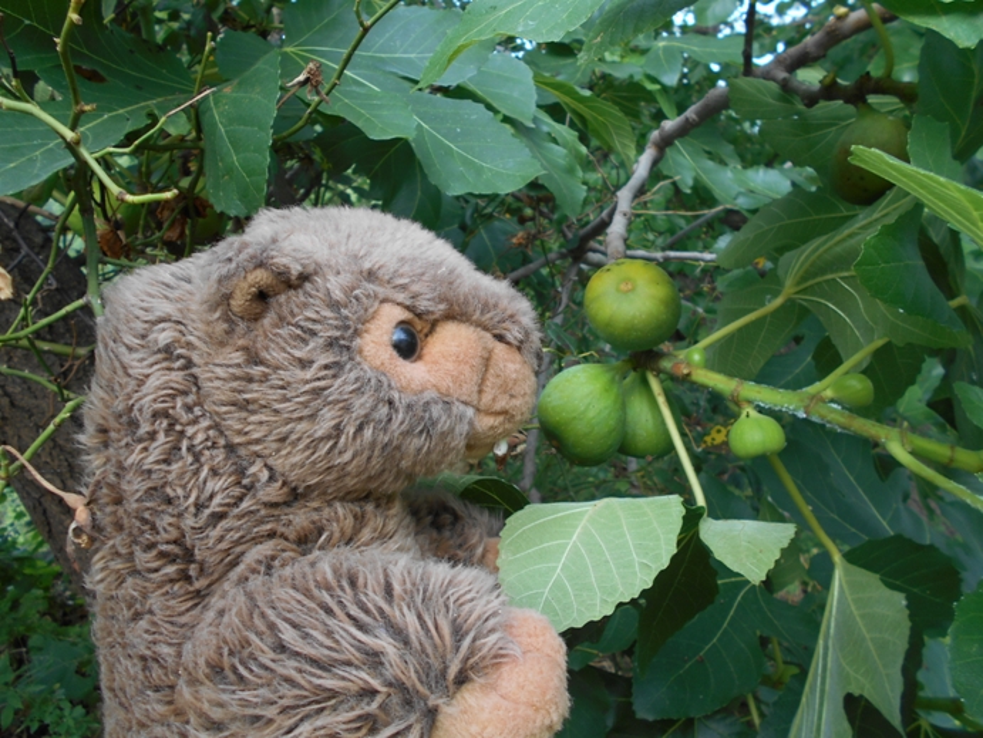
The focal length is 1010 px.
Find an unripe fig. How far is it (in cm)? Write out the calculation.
Position in the image: (583, 413)
Opposite edges: (579, 464), (589, 364)
Apparent size = √((589 − 579)² + (464 − 364)²) = 100 px
Actual size ≈ 4.1 cm
Depth = focal length × actual size / apparent size = 1010 × 4.1 / 100 = 41.4 cm
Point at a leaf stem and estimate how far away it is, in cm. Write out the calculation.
Position in the image: (676, 438)
Opposite edges: (646, 370), (704, 509)
Apparent size = √((704 − 646)² + (509 − 370)²) = 151 px
Actual size ≈ 6.6 cm
Depth = focal length × actual size / apparent size = 1010 × 6.6 / 151 = 44.1 cm
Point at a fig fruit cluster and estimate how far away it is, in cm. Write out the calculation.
Position in the image: (615, 388)
Opposite edges: (588, 465), (645, 262)
Apparent size = √((645 − 588)² + (465 − 262)²) = 211 px
Actual size ≈ 8.9 cm
Depth = focal length × actual size / apparent size = 1010 × 8.9 / 211 = 42.6 cm
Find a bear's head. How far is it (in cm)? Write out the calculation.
Position in the image: (340, 349)
Opposite edges: (110, 302), (532, 383)
Apparent size = √((532 − 110)² + (383 − 302)²) = 430 px
Actual size ≈ 14.8 cm
Depth = focal length × actual size / apparent size = 1010 × 14.8 / 430 = 34.8 cm
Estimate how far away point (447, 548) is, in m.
0.389
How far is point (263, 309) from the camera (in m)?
0.350
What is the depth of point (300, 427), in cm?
34.1
